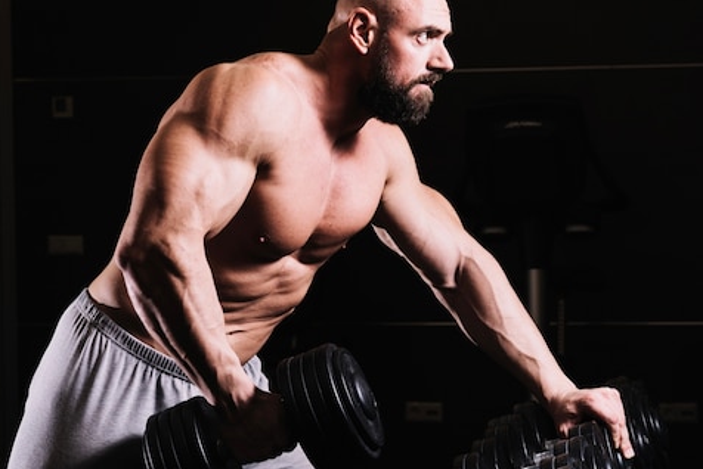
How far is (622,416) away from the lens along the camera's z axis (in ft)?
7.59

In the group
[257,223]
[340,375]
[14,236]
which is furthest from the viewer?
[14,236]

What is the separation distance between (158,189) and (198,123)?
0.14 meters

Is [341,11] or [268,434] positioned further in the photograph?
[341,11]

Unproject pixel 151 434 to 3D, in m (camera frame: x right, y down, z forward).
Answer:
(-0.28, 0.28, 1.85)

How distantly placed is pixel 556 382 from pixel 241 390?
769 mm

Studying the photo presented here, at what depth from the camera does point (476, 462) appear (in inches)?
84.7

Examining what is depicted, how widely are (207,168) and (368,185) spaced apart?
0.43 m

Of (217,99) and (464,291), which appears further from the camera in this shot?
(464,291)

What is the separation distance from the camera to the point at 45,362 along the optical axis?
2.30 m

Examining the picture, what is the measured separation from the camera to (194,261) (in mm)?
1912

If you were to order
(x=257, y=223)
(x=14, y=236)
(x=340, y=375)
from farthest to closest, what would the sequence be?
(x=14, y=236) → (x=257, y=223) → (x=340, y=375)

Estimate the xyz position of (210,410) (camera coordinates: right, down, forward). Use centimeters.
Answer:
(-20, 25, 188)

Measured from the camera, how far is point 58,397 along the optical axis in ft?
7.28

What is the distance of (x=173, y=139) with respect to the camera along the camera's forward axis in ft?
6.55

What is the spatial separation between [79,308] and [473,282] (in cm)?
73

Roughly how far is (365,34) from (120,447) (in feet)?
2.59

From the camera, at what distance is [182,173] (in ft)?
6.41

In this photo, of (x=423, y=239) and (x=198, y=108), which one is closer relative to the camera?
(x=198, y=108)

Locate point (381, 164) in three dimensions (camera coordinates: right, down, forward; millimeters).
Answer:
(55, -127, 2383)

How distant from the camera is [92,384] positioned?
2212 millimetres

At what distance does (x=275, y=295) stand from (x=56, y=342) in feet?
1.27

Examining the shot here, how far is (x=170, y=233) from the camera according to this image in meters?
1.92
